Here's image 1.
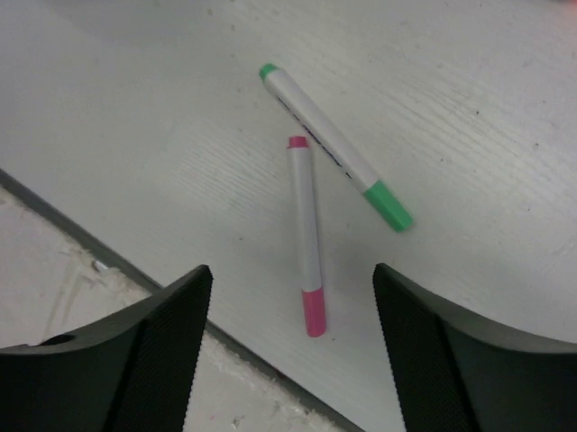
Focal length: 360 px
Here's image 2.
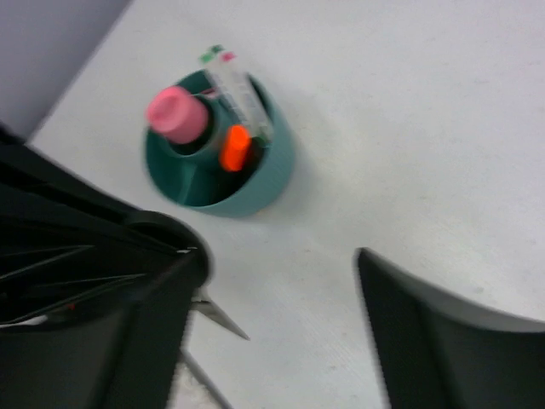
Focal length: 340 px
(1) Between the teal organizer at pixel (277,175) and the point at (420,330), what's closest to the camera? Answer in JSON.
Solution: {"result": "point at (420,330)"}
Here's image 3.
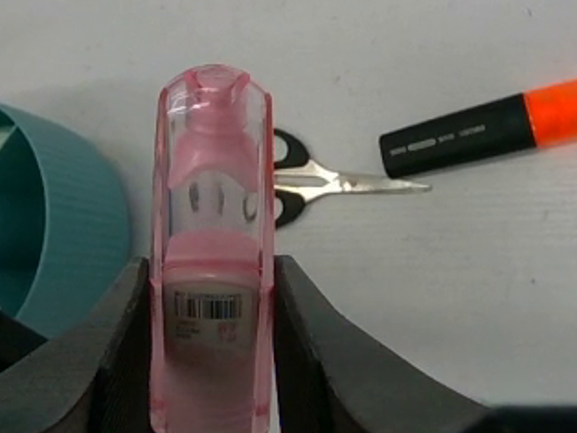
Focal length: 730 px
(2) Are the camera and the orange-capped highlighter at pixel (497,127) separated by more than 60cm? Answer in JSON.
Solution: {"result": false}
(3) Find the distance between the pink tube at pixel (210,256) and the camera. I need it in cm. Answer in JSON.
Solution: {"result_cm": 13.3}
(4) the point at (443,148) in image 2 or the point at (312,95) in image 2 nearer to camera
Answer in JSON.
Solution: {"result": "point at (443,148) in image 2"}
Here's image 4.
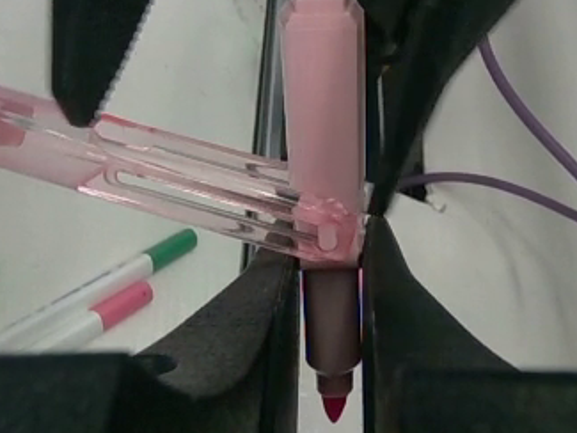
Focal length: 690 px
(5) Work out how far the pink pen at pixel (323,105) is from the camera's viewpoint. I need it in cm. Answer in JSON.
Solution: {"result_cm": 11.3}
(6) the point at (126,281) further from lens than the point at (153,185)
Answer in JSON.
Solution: {"result": true}
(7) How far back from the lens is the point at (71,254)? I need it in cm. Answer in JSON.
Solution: {"result_cm": 37.4}
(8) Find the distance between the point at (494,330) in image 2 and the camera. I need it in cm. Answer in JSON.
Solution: {"result_cm": 6.1}
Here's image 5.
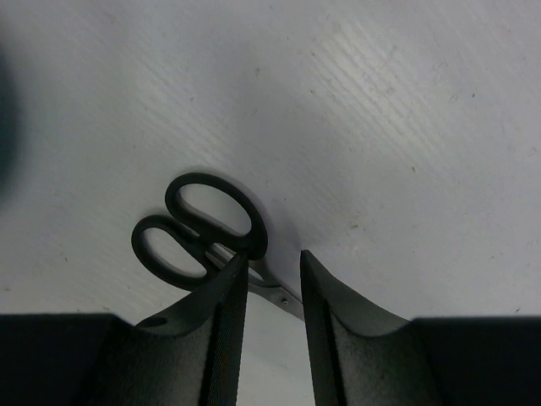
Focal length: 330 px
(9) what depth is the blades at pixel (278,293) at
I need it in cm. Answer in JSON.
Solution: {"result_cm": 16.5}
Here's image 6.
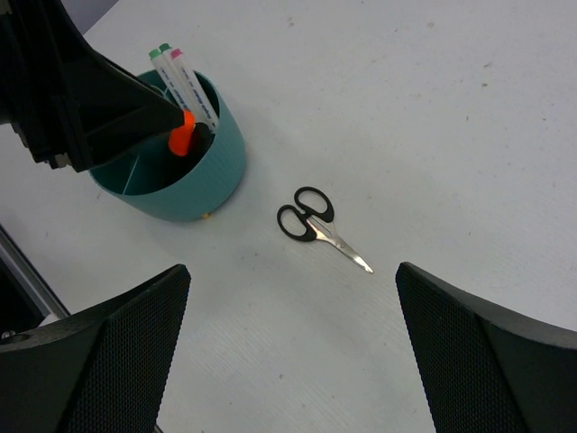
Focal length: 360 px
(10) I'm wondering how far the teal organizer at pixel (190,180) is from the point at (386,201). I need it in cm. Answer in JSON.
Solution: {"result_cm": 19.6}
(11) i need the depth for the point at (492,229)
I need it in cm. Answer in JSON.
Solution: {"result_cm": 33.6}
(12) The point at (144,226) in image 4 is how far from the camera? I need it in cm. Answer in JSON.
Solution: {"result_cm": 39.7}
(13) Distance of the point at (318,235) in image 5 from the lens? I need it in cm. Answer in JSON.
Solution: {"result_cm": 15.2}
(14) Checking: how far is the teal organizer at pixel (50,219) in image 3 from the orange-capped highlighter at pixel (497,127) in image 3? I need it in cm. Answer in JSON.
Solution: {"result_cm": 22.0}
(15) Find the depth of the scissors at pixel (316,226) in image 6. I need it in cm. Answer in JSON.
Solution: {"result_cm": 37.3}
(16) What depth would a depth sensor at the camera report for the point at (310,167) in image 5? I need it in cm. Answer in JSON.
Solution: {"result_cm": 13.8}
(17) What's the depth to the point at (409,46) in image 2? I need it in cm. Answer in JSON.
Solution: {"result_cm": 37.8}
